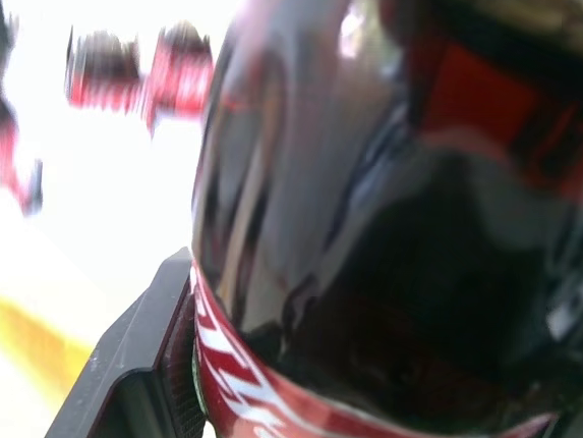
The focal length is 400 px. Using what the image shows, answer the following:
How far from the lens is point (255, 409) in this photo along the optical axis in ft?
0.196

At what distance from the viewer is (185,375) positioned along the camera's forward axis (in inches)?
2.58

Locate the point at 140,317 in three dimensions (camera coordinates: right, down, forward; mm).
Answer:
(-24, 16, 66)

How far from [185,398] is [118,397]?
0.011 meters

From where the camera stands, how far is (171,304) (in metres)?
0.068

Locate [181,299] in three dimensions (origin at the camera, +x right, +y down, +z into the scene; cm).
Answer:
(-1.9, 1.4, 6.8)

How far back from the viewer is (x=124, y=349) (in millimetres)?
61

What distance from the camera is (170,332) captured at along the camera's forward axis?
63 millimetres

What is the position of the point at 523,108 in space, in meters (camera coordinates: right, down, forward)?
(0.028, -0.013, 0.048)

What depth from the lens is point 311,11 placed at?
5.4 centimetres

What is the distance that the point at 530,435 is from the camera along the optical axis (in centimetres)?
6.4

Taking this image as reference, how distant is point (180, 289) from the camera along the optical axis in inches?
2.76

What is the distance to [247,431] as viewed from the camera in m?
0.064
